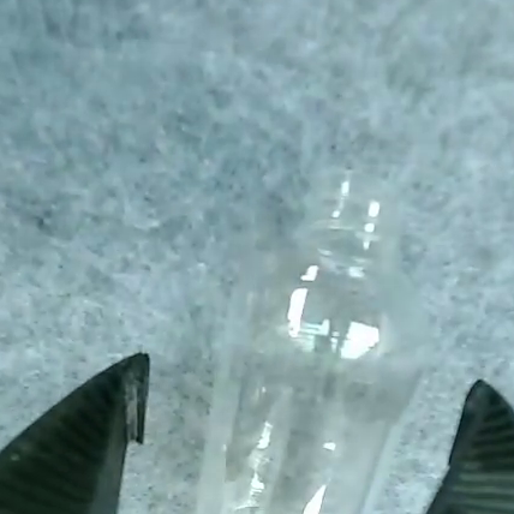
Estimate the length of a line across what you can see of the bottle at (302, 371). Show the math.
Actual span ≈ 4.9 cm
Edge pixels: (220, 360), (415, 388)
Span in pixels = √((415 - 220)² + (388 - 360)²) = 197 px
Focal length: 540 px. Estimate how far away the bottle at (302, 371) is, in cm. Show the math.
Depth = focal length · actual span / span in pixels = 540 · 4.9 / 197 = 13.4 cm
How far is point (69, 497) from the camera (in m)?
0.085
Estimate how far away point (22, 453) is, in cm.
9.2
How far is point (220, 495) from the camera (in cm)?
15.9
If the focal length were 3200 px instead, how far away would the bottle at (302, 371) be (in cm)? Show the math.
Depth = focal length · actual span / span in pixels = 3200 · 4.9 / 197 = 79.6 cm
